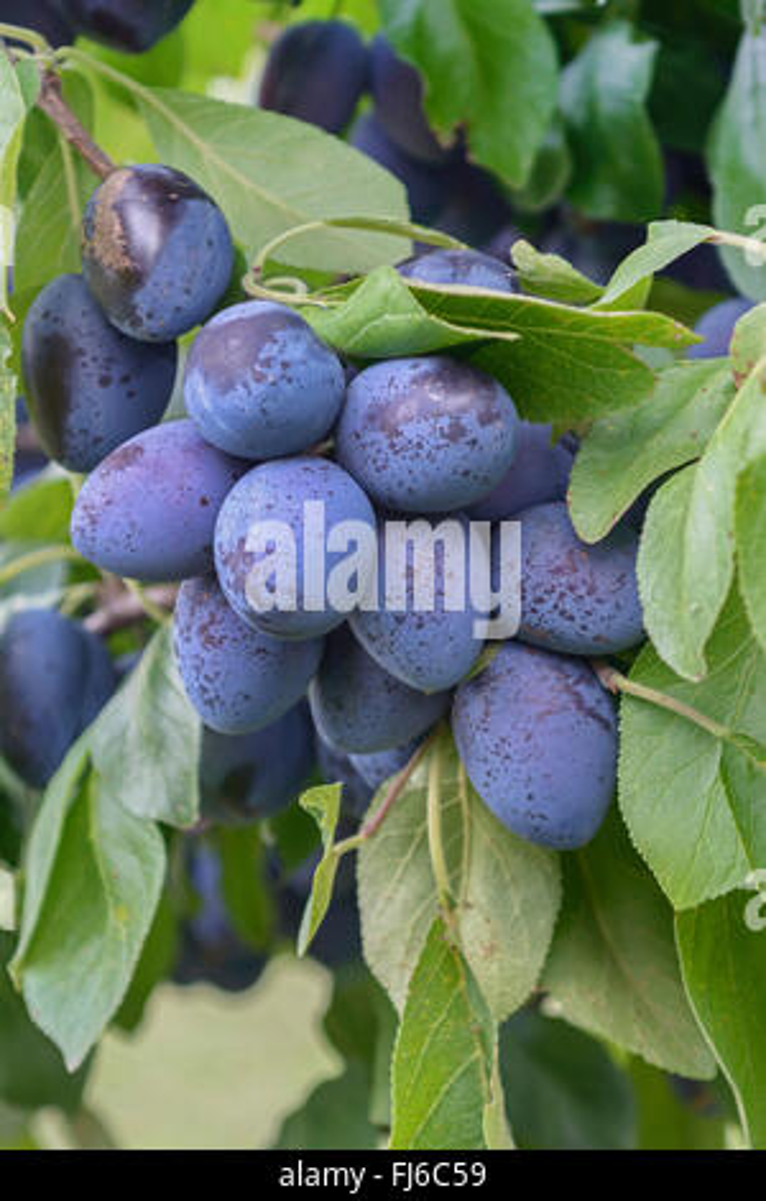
Input: Which is closer to where the photo was taken from, point (374, 315) or the green leaf near (85, 908)?
Output: point (374, 315)
Input: please estimate depth for the blemished plum near (540, 744)
Output: 17.7 inches
Input: Say whether the plum stem near (72, 126) is located less than 10 inches from the camera that shot this. Yes or no?
Output: no
Input: Guess how far point (608, 890) is from the lens.
Output: 20.2 inches
Input: I'd like to know the distance between the green leaf near (85, 908) and the plum stem near (72, 126).
Output: 6.9 inches
Input: distance camera point (693, 287)
Output: 26.7 inches
Input: How far into the scene is point (297, 141), counting from the camera?
Output: 20.6 inches
